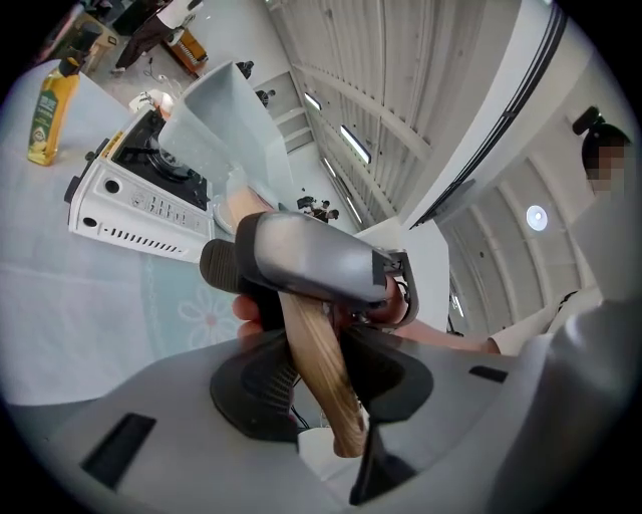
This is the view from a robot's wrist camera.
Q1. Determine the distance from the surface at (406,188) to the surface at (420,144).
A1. 1.08 metres

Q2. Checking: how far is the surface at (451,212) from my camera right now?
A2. 3.89 metres

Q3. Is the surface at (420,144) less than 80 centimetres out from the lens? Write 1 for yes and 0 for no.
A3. 0

